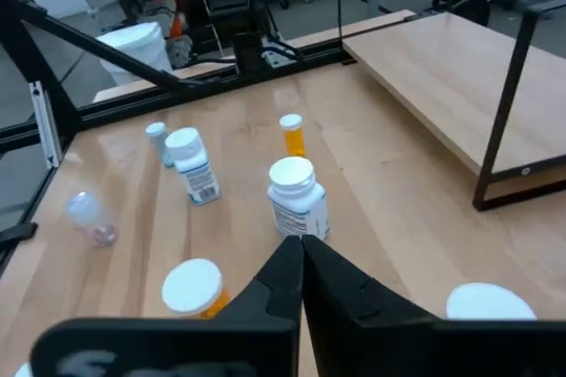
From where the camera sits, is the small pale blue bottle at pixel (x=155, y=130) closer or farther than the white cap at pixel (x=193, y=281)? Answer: Farther
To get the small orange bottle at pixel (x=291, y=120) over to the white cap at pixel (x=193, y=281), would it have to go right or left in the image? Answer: Left
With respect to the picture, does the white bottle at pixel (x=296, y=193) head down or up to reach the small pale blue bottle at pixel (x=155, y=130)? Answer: Up
